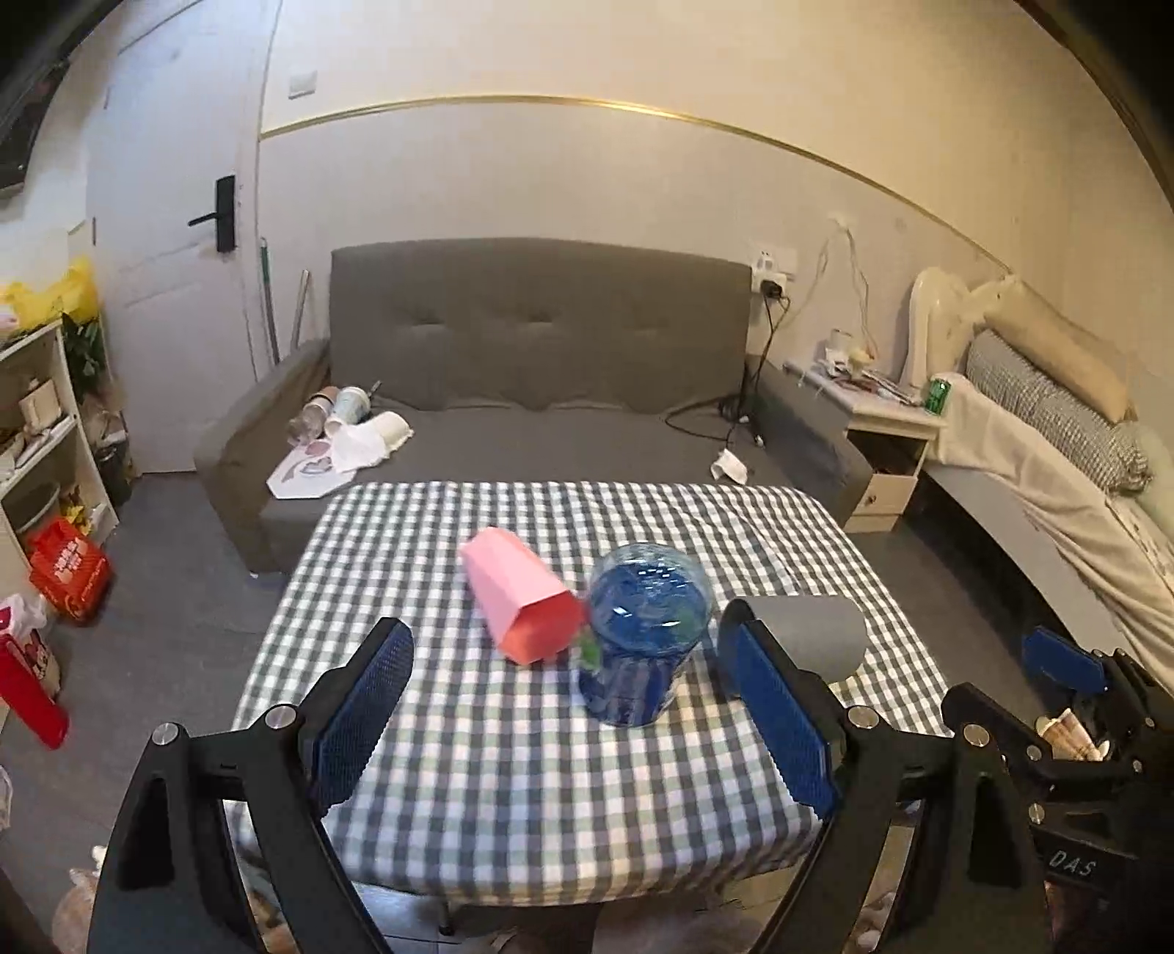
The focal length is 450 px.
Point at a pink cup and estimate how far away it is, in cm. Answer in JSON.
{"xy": [532, 614], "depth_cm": 28.4}
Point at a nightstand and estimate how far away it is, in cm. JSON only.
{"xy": [866, 425], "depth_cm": 105.3}
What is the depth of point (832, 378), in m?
1.155
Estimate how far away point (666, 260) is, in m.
1.047
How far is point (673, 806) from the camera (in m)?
0.222
